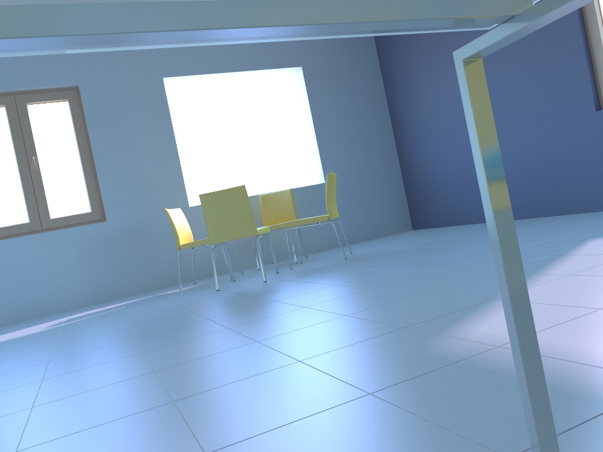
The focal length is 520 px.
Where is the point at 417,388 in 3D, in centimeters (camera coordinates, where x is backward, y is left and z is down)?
(-106, -24, 33)

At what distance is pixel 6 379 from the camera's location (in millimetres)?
2032

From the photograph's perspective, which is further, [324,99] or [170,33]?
[324,99]

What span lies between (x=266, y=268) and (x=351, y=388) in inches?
144

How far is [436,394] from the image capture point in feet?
3.33

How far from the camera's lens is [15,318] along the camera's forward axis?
4.41 meters

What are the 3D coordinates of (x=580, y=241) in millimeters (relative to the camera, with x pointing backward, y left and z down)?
(-2601, -1389, 75)

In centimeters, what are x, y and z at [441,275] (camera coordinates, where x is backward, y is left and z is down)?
(-240, -64, 23)

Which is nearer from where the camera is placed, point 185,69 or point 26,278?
point 26,278

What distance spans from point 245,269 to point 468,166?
7.79ft

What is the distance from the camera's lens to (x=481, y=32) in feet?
14.8

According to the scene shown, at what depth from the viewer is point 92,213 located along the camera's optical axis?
15.6 feet

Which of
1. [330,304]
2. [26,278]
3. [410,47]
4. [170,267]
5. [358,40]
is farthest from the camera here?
[358,40]

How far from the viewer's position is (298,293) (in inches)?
109

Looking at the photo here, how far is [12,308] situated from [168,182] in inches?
67.1

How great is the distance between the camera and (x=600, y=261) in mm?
1993

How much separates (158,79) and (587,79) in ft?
12.0

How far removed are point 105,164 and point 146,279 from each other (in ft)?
3.67

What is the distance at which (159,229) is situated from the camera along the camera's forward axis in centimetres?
491

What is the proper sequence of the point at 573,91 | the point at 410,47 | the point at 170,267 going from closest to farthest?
the point at 573,91 < the point at 170,267 < the point at 410,47

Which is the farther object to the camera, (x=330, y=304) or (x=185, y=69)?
(x=185, y=69)

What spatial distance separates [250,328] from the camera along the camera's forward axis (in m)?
2.07

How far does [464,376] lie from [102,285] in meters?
4.20
